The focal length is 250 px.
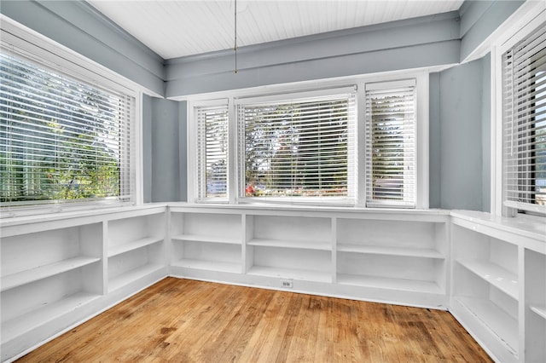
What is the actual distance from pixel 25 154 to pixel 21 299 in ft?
4.00

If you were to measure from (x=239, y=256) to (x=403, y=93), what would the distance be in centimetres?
285

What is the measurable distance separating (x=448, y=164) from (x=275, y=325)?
2.39m

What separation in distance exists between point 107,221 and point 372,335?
2750 millimetres

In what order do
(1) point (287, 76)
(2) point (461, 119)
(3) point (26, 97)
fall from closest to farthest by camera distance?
(3) point (26, 97) < (2) point (461, 119) < (1) point (287, 76)

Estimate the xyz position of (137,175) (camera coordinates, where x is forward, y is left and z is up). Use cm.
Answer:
(323, 177, 7)

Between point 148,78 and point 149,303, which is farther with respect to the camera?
point 148,78

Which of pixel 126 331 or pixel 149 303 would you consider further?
pixel 149 303

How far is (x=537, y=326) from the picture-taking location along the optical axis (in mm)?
1503

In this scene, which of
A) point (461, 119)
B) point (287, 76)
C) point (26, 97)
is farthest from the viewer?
point (287, 76)

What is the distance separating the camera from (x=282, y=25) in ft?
8.87

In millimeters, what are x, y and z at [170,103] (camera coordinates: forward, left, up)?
(3553, 1485, 1127)

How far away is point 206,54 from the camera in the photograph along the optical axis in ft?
10.8

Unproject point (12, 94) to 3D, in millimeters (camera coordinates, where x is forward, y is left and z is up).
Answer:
(1965, 2082, 698)

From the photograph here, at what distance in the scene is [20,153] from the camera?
202 cm

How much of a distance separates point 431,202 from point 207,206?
2633 millimetres

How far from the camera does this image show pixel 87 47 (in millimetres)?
2432

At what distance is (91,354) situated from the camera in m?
1.83

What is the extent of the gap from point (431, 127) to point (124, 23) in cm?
353

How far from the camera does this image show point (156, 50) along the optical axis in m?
3.26

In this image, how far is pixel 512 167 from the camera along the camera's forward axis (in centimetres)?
209

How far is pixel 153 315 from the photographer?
2.38 metres
